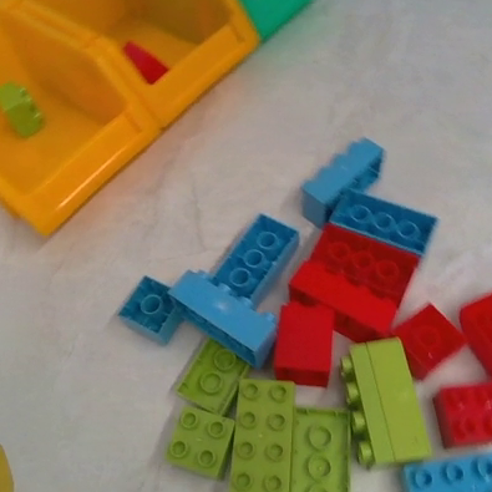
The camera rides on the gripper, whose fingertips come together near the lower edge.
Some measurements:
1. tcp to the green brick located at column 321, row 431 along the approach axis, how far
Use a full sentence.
Measured along the approach axis, the fingertips are short of the green brick located at column 321, row 431 by 142 millimeters.
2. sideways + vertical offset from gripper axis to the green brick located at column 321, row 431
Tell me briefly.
The gripper should go 40 millimeters right and 122 millimeters down.
